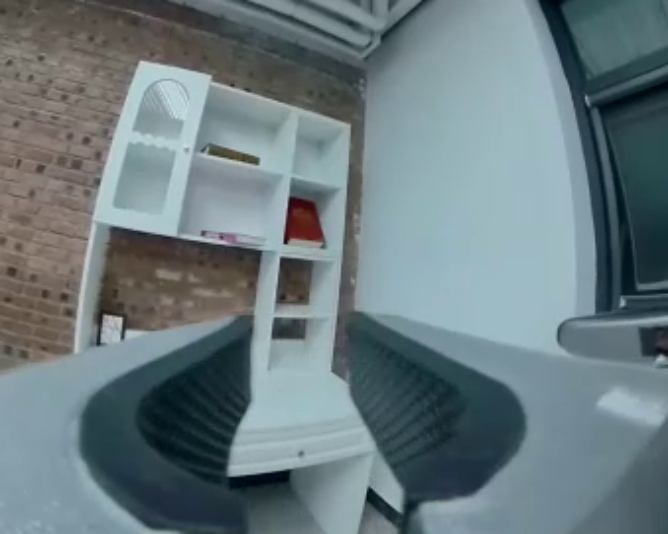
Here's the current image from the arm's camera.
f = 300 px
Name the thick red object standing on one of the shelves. A red book
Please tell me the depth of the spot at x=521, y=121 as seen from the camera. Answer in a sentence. The range from the camera to the spot at x=521, y=121 is 36.0 in.
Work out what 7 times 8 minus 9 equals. 7 times 8 minus 9 equals 47.
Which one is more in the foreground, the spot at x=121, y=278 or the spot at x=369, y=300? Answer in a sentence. Between the spot at x=121, y=278 and the spot at x=369, y=300, the one closer to the camera is the spot at x=121, y=278.
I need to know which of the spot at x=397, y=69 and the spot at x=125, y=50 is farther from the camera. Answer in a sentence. Comparing the spot at x=397, y=69 with the spot at x=125, y=50, the object at greater depth is the spot at x=397, y=69.
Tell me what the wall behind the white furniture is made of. Brick
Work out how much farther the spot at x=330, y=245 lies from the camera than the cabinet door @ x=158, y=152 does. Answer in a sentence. The extra depth of the spot at x=330, y=245 over the cabinet door @ x=158, y=152 is 18.5 in.
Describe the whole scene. A white shelving unit with a glass-paned door and a desk-like lower part stands against a brick wall, holding a few books. To the right are a plain pale wall and a dark-framed window. Two dark, ridged gripper fingers reach in from the bottom of the view.
